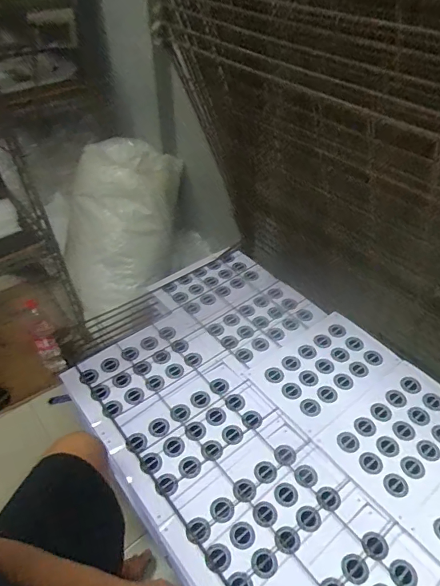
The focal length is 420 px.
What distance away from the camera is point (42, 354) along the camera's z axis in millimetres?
1417

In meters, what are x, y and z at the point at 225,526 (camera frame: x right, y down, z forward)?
(0.010, 0.424, 0.761)

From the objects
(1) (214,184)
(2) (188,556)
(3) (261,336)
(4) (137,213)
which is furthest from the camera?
(1) (214,184)

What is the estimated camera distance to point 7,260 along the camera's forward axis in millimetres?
1227

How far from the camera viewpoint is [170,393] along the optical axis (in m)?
0.975

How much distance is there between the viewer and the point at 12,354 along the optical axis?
1.531m

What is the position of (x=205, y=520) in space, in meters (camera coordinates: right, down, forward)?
(-0.027, 0.419, 0.771)

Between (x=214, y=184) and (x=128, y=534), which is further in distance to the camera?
(x=214, y=184)

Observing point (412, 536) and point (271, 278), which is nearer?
point (412, 536)

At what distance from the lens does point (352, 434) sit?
0.875m

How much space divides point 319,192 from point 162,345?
0.538 meters

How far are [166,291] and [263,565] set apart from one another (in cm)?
73.8

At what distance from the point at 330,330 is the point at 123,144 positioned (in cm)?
97.0

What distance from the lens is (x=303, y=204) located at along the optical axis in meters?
1.048

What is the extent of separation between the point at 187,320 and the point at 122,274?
0.453 metres

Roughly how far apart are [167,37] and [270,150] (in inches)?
12.40

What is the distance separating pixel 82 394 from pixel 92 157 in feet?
2.970

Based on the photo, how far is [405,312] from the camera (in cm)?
96.2

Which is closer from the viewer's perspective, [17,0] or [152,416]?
[152,416]

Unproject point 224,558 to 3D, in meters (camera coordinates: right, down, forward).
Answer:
(0.007, 0.461, 0.726)

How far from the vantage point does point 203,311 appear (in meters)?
1.177

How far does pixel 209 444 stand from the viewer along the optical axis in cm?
88.5

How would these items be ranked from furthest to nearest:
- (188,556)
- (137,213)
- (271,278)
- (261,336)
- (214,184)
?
(214,184), (137,213), (271,278), (261,336), (188,556)
